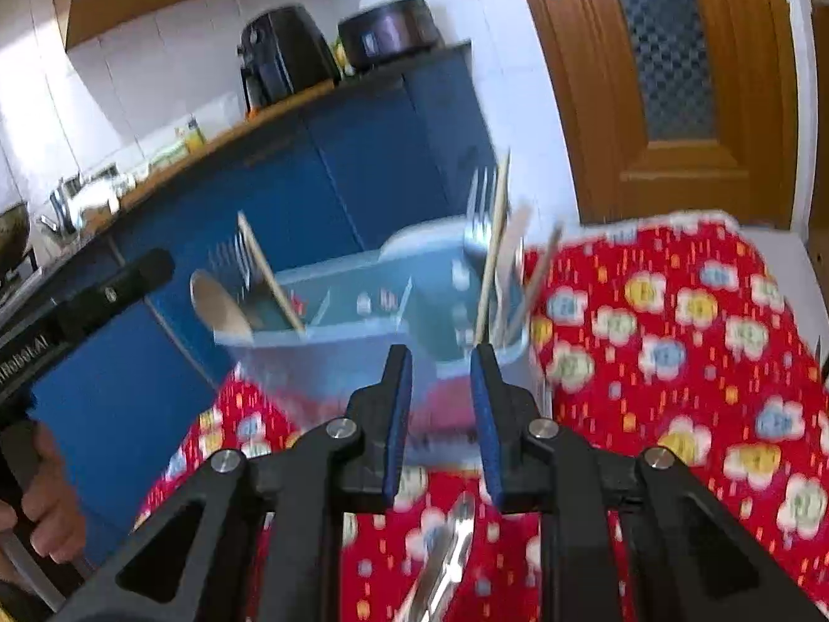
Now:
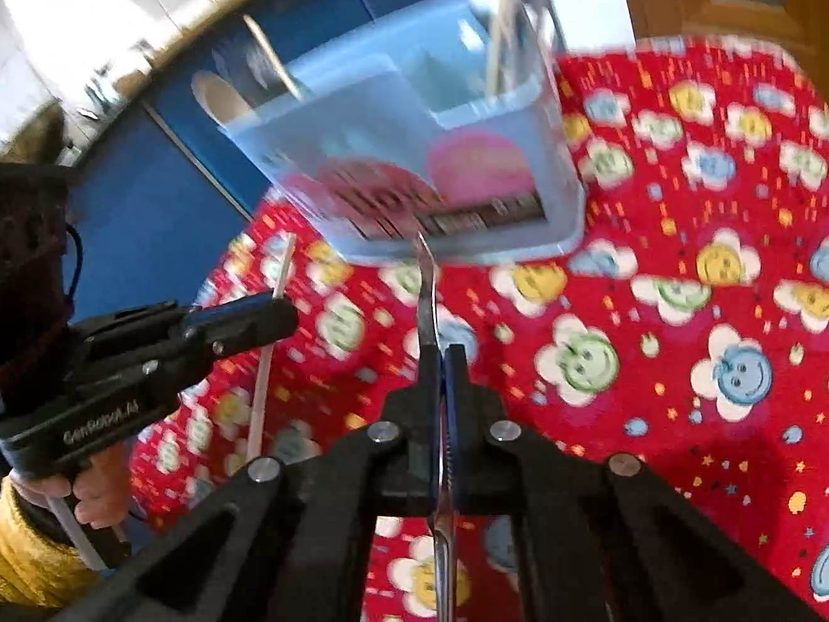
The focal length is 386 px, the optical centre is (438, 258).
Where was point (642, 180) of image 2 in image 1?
[603, 379]
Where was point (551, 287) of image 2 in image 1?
hidden
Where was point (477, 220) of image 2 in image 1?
[462, 437]
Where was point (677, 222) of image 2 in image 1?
[636, 416]
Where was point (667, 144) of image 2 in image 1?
[624, 340]
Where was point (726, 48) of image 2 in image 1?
[674, 227]
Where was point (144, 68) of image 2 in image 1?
[112, 204]
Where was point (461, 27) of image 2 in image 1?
[454, 266]
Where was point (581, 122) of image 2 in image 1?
[545, 325]
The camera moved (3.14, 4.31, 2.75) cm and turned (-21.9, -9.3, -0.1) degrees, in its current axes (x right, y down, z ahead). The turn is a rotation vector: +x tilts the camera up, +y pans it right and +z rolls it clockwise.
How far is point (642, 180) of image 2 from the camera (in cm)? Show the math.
Match in image 1: (603, 379)
Lens distortion: too large to triangulate
Depth ≈ 22.4 cm
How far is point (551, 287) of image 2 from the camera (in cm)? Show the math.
Match in image 1: hidden, so can't triangulate
Depth ≈ 19.0 cm
